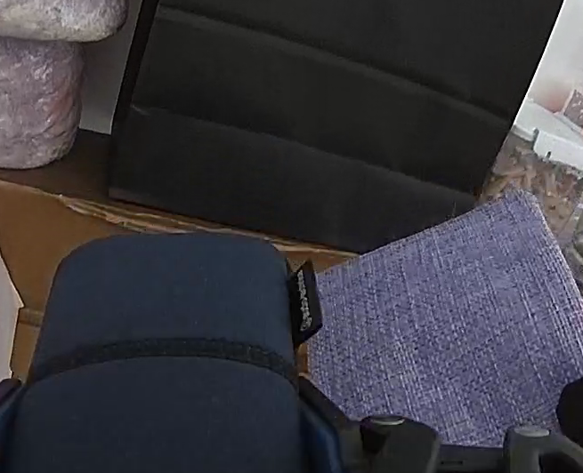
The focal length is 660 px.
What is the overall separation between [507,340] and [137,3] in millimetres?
351

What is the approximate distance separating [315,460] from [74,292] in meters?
0.062

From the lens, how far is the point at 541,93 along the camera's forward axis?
0.575 meters

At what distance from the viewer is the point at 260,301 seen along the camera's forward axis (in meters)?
0.136

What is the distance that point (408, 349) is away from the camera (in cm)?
21.4

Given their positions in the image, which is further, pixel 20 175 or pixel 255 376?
pixel 20 175

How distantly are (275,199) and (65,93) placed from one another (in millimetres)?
156

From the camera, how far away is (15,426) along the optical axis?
0.363 feet

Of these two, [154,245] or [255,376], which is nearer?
[255,376]

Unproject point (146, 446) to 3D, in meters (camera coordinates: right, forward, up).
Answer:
(-0.022, 0.102, -0.034)

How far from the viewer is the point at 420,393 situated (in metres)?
0.203

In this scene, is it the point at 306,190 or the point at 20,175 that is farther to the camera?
the point at 306,190

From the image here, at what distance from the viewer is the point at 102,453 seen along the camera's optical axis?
0.100m

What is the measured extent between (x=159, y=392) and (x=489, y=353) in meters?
0.121

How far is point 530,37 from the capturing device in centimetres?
41.2

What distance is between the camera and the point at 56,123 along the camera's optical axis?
0.406 metres

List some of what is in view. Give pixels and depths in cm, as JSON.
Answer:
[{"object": "cloth", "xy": [455, 335], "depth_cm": 20.7}, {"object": "navy blue padded case", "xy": [165, 344], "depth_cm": 12.0}]

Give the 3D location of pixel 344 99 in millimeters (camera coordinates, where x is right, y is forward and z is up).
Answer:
(36, 422, 87)
